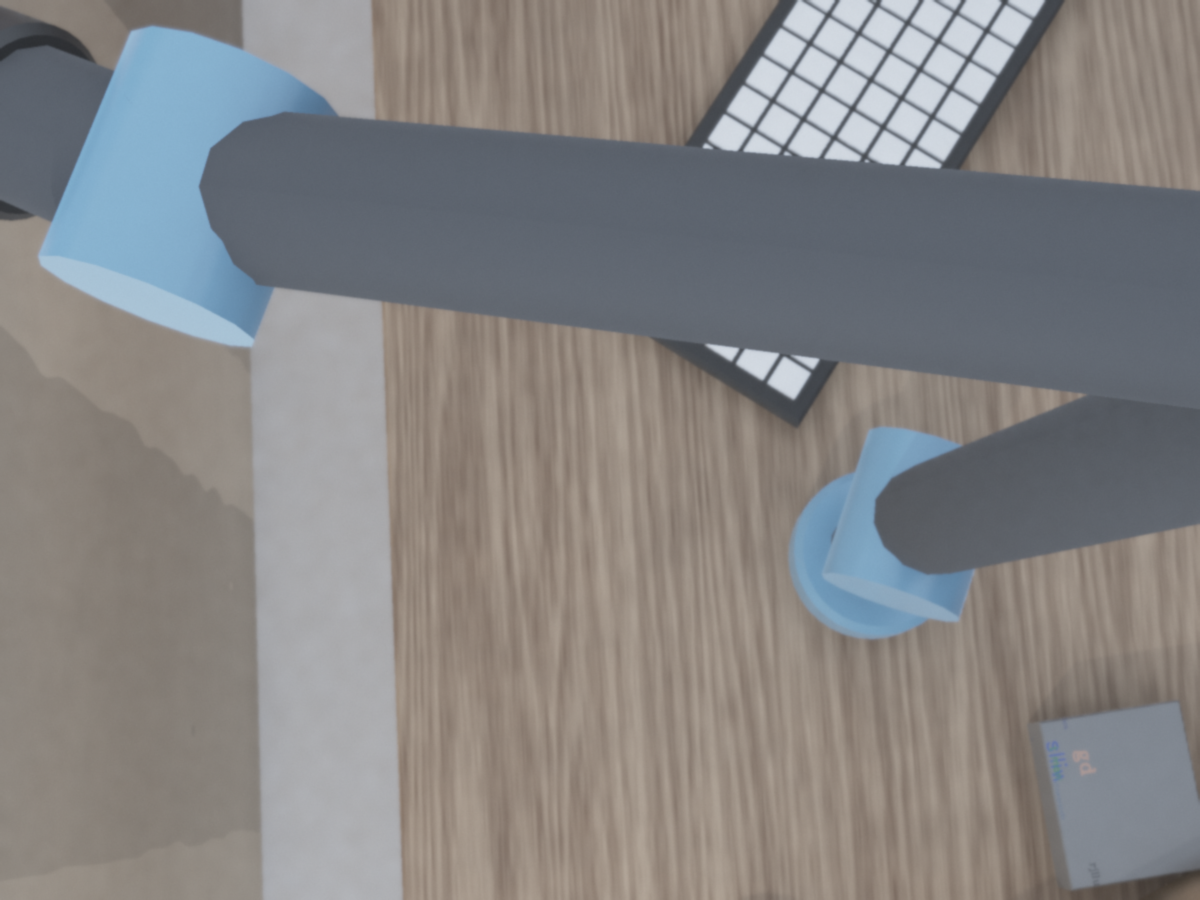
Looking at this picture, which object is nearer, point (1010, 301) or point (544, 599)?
point (1010, 301)

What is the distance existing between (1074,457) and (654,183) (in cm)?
19.9

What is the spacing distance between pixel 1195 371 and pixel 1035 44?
25.36 inches

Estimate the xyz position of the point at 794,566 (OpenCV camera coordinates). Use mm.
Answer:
(98, 59, 948)

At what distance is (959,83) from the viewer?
1001mm

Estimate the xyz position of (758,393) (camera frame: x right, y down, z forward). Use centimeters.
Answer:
(8.2, -2.9, 97.5)

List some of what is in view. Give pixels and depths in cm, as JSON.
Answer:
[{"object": "box", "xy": [1118, 795], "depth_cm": 92.8}]

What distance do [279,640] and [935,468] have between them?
1.16 m

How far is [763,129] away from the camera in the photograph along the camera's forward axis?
39.20 inches

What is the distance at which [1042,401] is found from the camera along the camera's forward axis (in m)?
0.99

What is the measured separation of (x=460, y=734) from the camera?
0.96 m

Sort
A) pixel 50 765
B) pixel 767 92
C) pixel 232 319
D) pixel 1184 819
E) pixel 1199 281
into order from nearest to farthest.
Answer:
pixel 1199 281 < pixel 232 319 < pixel 1184 819 < pixel 767 92 < pixel 50 765

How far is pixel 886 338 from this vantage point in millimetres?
435

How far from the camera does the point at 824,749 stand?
959 millimetres

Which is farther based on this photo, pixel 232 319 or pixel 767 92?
pixel 767 92

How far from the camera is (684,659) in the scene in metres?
0.97

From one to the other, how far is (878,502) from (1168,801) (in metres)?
0.25

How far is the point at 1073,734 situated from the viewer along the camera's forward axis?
0.93m
